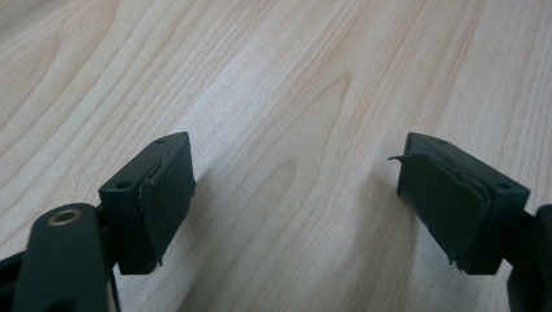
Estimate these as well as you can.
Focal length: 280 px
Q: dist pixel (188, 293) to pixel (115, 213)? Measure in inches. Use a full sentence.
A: The distance of pixel (188, 293) from pixel (115, 213) is about 1.7 inches.
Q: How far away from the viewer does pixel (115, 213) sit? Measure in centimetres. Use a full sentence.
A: The distance between the lens and pixel (115, 213) is 6.0 centimetres.
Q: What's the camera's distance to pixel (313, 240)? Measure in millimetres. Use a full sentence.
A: The z-distance from the camera to pixel (313, 240) is 96 millimetres.
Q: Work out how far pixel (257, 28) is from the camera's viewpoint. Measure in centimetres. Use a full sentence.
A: The distance between the lens and pixel (257, 28) is 13.8 centimetres.
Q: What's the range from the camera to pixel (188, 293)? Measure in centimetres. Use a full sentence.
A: Pixel (188, 293) lies at roughly 8.9 centimetres from the camera.
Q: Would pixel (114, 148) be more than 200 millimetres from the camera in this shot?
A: No
